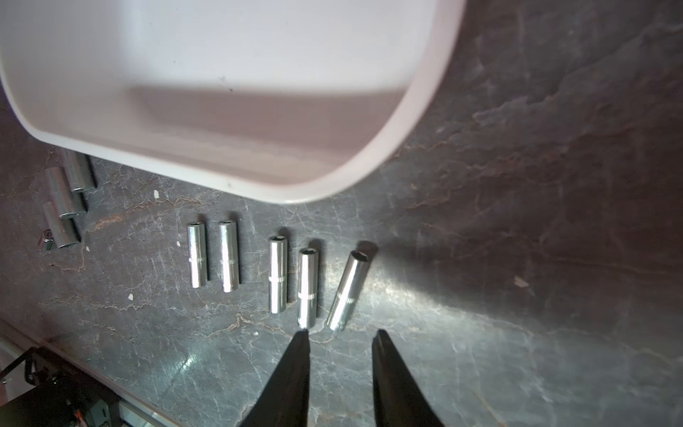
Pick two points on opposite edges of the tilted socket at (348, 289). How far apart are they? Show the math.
Physical size ~ 4.9 cm
Edges: (333, 333), (362, 252)
Size in pixels = sqrt((362 - 333)**2 + (333 - 252)**2) = 86 px
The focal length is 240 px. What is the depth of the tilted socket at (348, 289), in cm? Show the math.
Depth = focal length * physical size / size in pixels = 240 * 4.9 / 86 = 13.7 cm
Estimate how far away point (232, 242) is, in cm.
16.8
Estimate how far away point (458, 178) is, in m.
0.114
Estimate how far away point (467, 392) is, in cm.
12.7
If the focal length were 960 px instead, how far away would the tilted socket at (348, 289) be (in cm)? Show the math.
Depth = focal length * physical size / size in pixels = 960 * 4.9 / 86 = 54.7 cm
